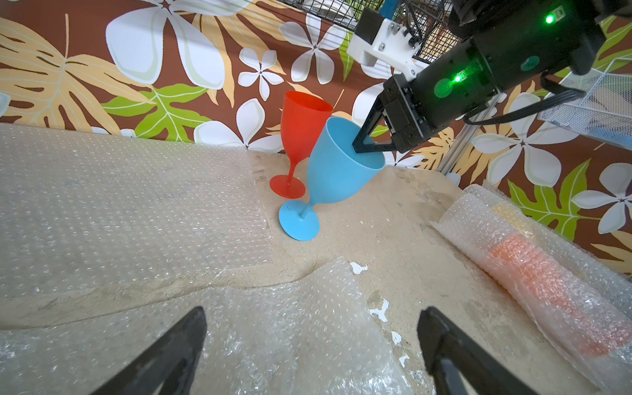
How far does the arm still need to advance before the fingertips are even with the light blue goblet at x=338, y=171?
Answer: around 6.8 inches
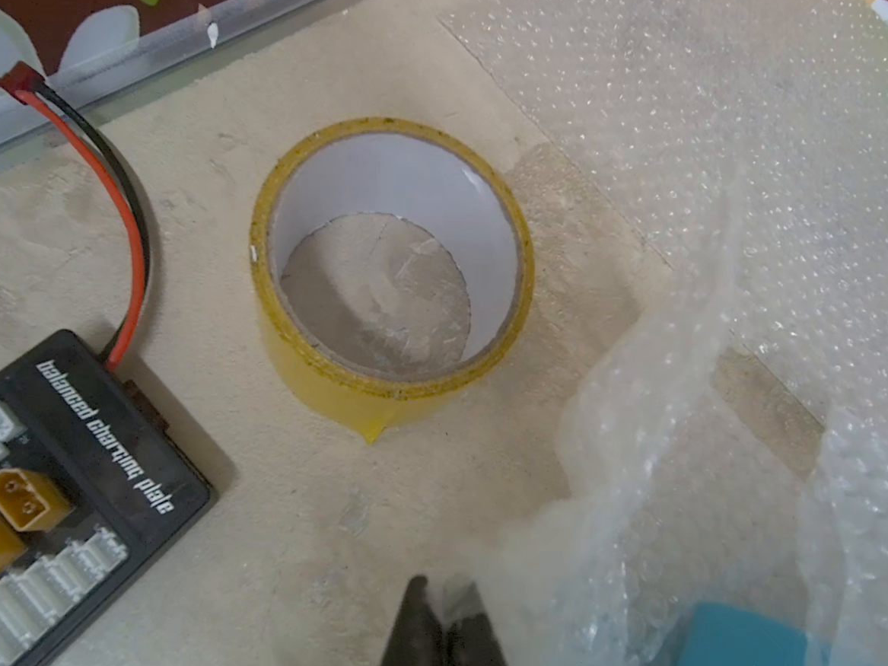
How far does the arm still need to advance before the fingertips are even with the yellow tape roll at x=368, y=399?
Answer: around 2.3 inches
